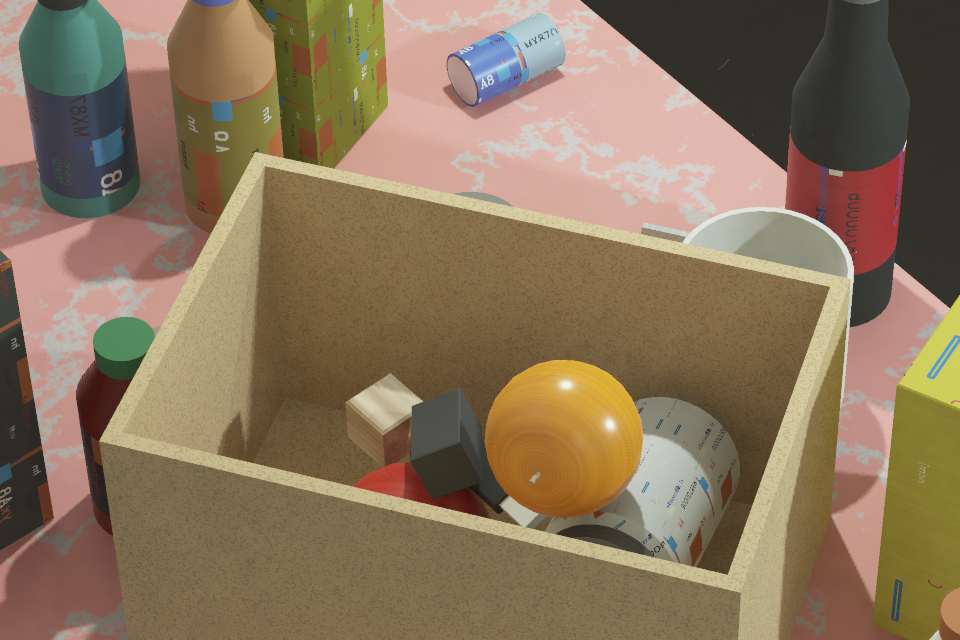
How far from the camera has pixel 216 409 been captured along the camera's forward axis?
1670mm

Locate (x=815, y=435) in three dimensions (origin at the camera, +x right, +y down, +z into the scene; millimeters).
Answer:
(158, 54, 1597)

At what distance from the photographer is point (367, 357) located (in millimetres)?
1737

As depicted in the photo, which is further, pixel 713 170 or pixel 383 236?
pixel 713 170

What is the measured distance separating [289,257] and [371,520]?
0.23 m

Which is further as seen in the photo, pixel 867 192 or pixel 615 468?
pixel 867 192

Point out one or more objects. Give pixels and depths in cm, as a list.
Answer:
- block (446,444): 160.4 cm

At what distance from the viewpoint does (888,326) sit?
1.81 metres

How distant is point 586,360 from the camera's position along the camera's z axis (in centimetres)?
168.6

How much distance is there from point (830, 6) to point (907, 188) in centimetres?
137.7

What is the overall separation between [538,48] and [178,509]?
48.1 centimetres

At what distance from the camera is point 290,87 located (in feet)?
6.08

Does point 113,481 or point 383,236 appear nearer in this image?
point 113,481

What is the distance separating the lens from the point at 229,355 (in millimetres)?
1671

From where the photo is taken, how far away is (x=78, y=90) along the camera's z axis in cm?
181.5

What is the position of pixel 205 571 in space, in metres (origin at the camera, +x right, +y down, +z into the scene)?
(-0.128, 0.117, 1.581)

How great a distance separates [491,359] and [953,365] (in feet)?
0.86

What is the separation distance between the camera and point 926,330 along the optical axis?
71.28 inches
